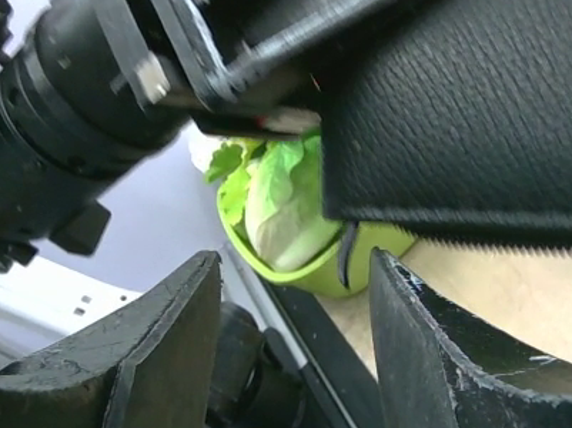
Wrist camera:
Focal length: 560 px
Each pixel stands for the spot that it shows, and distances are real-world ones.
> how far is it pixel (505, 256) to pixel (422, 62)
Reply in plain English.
Around 37.4 centimeters.
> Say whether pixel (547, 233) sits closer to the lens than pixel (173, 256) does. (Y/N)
Y.
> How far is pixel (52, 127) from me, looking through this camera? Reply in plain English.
Its depth is about 17.5 centimeters.
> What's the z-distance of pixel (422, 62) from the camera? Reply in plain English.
About 12.0 centimeters.
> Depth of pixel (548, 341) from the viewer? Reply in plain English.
Somewhere near 39.1 centimeters.
